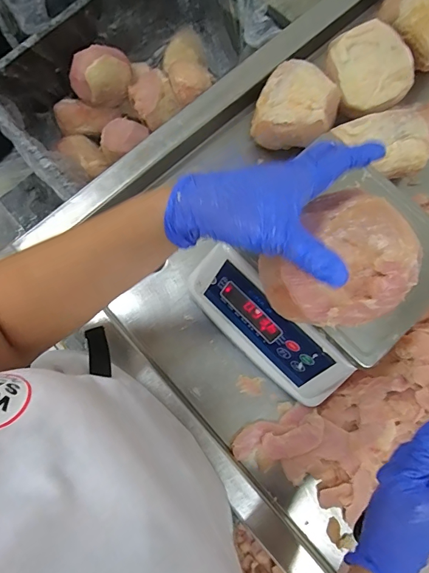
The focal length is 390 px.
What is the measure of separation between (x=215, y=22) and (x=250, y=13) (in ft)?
0.42

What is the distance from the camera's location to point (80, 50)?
78.6 centimetres

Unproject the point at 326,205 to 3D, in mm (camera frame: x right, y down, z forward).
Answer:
(93, -67, 323)

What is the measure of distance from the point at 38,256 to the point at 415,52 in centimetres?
59.9

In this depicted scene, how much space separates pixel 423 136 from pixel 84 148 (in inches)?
26.24

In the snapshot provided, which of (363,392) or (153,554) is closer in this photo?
(153,554)

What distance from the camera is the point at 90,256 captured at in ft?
0.98

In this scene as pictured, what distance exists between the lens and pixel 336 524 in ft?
1.56

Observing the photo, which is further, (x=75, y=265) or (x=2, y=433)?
(x=75, y=265)

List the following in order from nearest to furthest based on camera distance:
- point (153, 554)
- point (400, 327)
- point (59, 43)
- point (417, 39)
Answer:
point (153, 554) < point (400, 327) < point (417, 39) < point (59, 43)

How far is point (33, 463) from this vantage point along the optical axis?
20.2cm

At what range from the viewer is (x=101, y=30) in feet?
2.63

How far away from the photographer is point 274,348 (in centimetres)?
46.3

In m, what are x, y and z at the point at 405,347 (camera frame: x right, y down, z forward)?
(0.223, 0.071, 0.452)

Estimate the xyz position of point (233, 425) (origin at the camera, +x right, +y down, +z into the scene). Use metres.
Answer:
(0.025, 0.179, 0.501)

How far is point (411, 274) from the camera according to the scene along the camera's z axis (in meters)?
0.33

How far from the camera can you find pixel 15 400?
22.7 cm

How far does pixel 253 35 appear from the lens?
0.75m

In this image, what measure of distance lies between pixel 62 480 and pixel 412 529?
0.880 ft

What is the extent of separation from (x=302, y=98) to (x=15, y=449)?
50.9 cm

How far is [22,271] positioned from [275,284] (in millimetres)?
208

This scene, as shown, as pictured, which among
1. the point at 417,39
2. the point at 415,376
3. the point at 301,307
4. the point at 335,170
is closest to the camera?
the point at 335,170

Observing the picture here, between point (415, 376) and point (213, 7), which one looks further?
point (213, 7)
